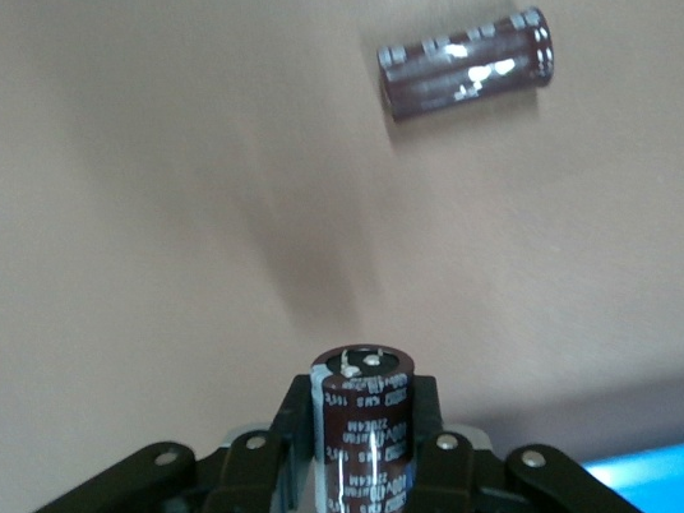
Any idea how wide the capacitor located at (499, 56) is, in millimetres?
23
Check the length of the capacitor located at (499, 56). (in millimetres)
62
